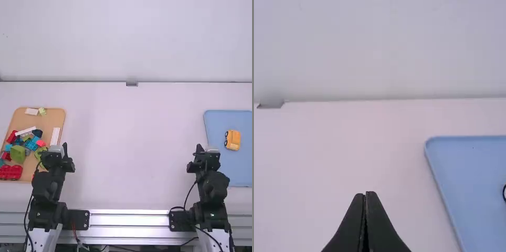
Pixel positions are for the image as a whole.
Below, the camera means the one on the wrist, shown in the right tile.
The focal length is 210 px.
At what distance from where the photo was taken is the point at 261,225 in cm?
25.7

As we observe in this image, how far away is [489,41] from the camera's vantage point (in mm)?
520

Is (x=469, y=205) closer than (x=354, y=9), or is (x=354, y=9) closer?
(x=469, y=205)

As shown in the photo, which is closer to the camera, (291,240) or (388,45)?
(291,240)

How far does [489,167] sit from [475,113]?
183 mm

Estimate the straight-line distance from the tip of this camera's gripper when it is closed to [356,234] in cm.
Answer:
3.7

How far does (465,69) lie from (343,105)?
33.3 cm

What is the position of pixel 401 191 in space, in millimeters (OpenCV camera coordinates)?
(33, 100, 316)

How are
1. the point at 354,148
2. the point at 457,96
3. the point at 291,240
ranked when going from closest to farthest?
the point at 291,240 < the point at 354,148 < the point at 457,96

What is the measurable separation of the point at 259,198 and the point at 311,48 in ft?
1.19

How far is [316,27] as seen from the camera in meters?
0.47

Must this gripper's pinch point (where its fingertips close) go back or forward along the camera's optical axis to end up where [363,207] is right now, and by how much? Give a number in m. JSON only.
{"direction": "back", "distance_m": 0.019}

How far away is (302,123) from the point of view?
17.71 inches

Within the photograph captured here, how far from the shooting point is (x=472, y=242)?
0.842 ft

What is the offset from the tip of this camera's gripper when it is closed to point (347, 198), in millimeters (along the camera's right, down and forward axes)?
(-42, 71, 205)

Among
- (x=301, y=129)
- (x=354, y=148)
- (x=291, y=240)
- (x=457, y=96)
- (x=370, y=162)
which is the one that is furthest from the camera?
(x=457, y=96)

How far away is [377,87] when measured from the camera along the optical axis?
568 mm

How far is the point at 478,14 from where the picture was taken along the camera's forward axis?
1.586 feet

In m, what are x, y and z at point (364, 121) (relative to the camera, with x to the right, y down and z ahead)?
(-0.034, -0.010, 0.468)

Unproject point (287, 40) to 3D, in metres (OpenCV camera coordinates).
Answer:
(-0.223, -0.207, 0.483)

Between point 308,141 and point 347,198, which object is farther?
point 308,141

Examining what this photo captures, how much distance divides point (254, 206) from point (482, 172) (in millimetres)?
362

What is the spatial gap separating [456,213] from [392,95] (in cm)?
36.8

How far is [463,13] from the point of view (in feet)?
1.57

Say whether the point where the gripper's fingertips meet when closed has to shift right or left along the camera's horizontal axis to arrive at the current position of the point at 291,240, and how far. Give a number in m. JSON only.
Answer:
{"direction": "left", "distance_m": 0.104}

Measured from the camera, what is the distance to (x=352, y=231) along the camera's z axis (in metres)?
0.06

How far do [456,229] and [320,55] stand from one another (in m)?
0.46
